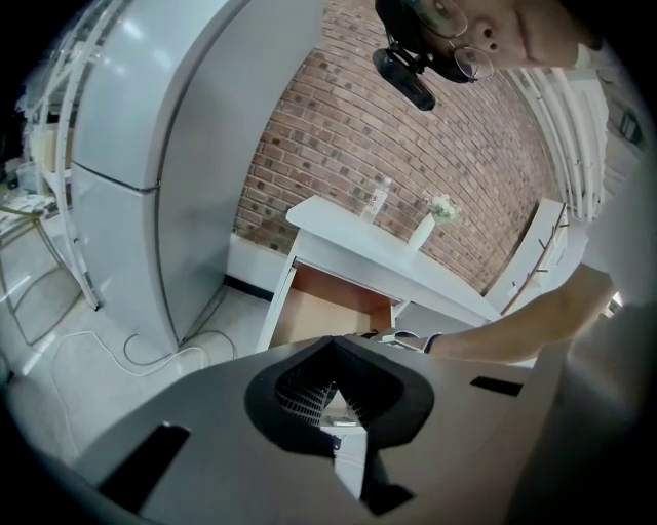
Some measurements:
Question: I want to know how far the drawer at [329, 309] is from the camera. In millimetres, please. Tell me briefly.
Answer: Maybe 419 mm.

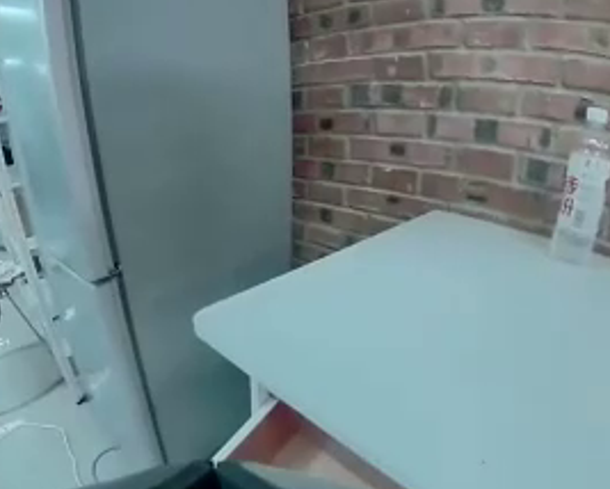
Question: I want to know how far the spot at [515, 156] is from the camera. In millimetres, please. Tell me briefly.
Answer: Maybe 603 mm.

